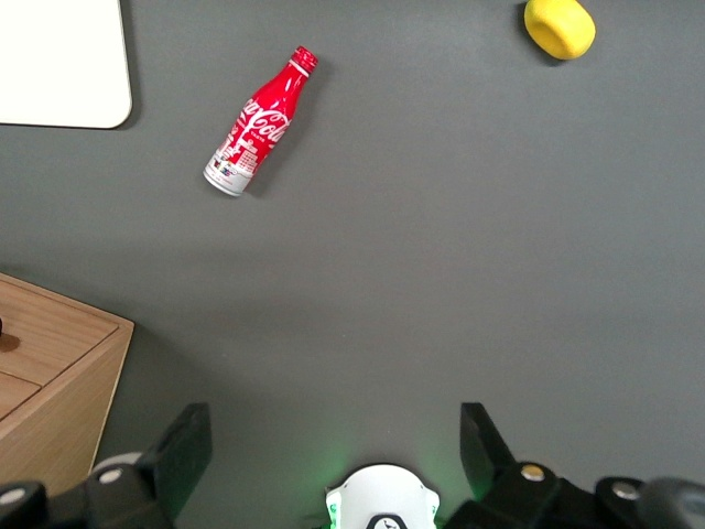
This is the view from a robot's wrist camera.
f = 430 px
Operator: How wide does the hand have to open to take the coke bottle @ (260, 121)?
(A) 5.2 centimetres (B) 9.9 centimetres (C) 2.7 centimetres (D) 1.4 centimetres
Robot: (A)
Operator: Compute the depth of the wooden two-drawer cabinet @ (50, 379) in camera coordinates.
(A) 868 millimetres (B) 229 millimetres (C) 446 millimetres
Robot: (C)
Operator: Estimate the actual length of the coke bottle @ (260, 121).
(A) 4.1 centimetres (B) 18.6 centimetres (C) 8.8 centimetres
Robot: (B)
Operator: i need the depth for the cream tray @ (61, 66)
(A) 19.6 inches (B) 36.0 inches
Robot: (A)
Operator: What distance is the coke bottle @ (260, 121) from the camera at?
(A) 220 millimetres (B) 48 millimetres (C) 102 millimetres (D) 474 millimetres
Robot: (D)
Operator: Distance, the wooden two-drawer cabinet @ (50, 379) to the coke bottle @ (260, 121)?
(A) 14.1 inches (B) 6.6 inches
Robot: (A)
